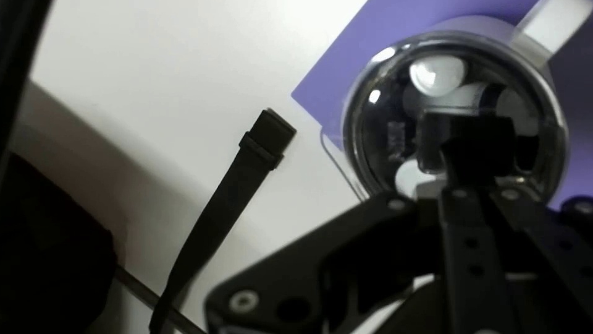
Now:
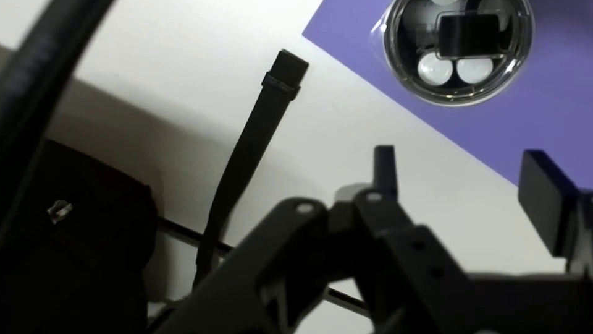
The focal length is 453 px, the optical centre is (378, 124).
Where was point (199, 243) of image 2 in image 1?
[155, 305]
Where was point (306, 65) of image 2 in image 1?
[292, 131]
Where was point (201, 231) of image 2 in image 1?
[158, 292]
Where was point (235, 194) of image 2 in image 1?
[198, 262]
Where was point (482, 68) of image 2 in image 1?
hidden
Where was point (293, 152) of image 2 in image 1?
[266, 229]
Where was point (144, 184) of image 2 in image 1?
[105, 228]
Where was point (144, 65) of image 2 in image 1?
[123, 99]
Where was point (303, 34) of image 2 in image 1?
[293, 95]
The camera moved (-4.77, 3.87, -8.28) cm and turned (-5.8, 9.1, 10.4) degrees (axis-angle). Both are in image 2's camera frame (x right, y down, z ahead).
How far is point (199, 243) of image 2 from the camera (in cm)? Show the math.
Match in image 1: (155, 305)
Lens distortion: small
With the camera's turn undone = (155, 305) rotated by (5.8, -9.1, -10.4) degrees = (105, 313)
Parallax in x = 105 - 199 = -94 px
Pixels from centre = 105 - 378 = -273 px
Depth = (focal length · move right - pixels from centre · move ahead) / parallax = (453 · (-4.77) - (-273) · (-8.28)) / (-94) = (-2160.81 - 2260.44) / (-94) = -4421.25 / (-94) = 47.0 cm
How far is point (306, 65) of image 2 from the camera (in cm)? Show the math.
Match in image 1: (292, 131)
Lens distortion: small
With the camera's turn undone = (292, 131) rotated by (5.8, -9.1, -10.4) degrees = (213, 107)
Parallax in x = 213 - 306 = -93 px
Pixels from centre = 213 - 378 = -165 px
Depth = (focal length · move right - pixels from centre · move ahead) / parallax = (453 · (-4.77) - (-165) · (-8.28)) / (-93) = (-2160.81 - 1366.2) / (-93) = -3527.01 / (-93) = 37.9 cm
